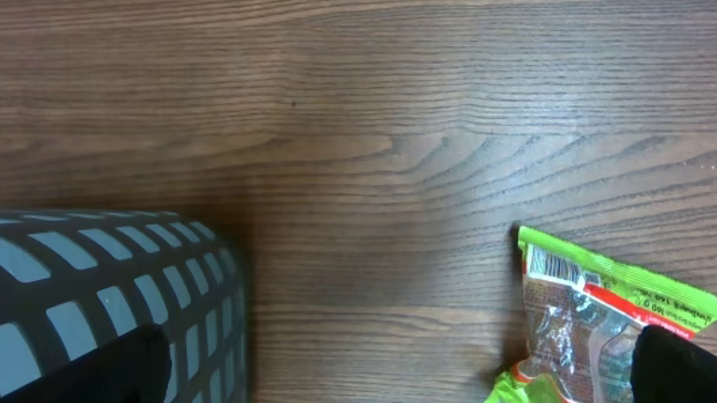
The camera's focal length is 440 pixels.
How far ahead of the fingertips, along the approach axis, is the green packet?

Roughly 14.7 centimetres.

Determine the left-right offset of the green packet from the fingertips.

Right: 12.6 centimetres.

